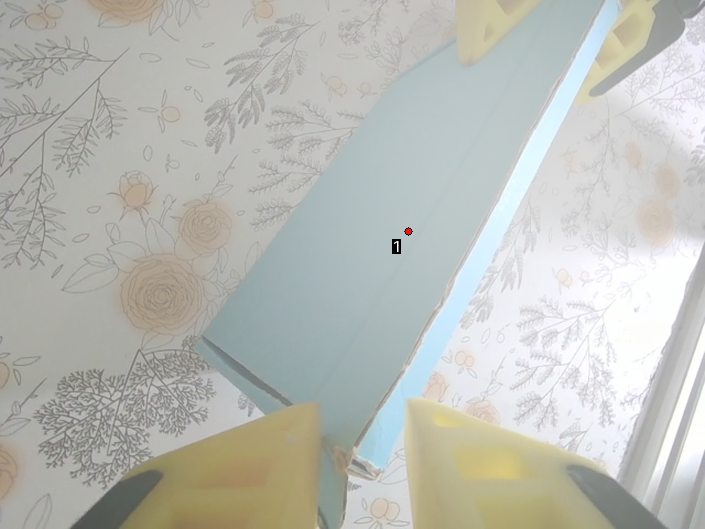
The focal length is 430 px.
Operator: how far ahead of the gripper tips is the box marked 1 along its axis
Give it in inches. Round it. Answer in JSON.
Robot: {"answer_in": 2}
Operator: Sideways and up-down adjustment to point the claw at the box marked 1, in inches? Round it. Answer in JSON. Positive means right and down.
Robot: {"right_in": 1, "down_in": -1}
